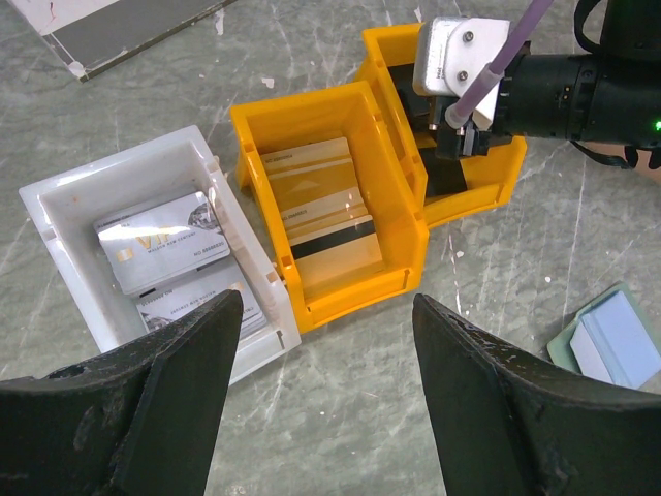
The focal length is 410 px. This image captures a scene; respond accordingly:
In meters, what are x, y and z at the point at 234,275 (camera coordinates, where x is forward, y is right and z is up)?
(0.347, -0.081, -0.021)

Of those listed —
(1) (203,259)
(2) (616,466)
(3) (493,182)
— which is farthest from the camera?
(3) (493,182)

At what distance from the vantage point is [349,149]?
1.257ft

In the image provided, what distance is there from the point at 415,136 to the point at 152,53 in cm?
26.1

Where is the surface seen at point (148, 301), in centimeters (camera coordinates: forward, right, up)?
(32.4, -14.6, -4.1)

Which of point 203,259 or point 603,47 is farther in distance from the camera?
point 203,259

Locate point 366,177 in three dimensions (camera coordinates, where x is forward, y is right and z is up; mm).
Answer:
(370, 33, 67)

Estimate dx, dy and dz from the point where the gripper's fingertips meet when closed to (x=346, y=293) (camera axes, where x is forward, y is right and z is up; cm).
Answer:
(18.3, 1.3, -1.7)

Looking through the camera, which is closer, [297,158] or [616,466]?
[616,466]

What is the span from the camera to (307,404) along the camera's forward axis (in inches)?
13.81

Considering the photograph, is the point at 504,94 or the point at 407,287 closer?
the point at 504,94

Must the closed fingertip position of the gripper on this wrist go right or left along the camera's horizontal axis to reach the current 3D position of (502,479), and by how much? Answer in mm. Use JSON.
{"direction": "right", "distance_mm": 30}

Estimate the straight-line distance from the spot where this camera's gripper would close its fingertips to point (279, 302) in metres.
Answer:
0.144

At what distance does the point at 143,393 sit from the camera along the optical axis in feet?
0.237

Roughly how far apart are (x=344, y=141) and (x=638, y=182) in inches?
15.93

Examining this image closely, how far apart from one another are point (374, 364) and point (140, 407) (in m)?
0.320

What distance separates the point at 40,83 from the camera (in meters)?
0.340

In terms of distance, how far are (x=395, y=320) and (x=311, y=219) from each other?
0.126m

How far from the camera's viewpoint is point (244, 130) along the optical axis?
30.0cm

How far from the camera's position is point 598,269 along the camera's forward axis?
1.529ft

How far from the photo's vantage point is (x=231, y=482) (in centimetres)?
32.4

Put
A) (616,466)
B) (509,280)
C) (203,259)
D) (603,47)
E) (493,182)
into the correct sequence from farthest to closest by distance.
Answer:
(509,280), (493,182), (203,259), (603,47), (616,466)

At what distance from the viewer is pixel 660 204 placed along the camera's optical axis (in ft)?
1.688

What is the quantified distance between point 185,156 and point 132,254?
86 mm

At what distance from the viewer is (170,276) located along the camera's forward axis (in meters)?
0.317

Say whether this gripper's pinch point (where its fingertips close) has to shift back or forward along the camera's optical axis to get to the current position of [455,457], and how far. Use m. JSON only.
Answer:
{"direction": "back", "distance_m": 0.054}

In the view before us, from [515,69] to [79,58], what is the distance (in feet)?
1.152
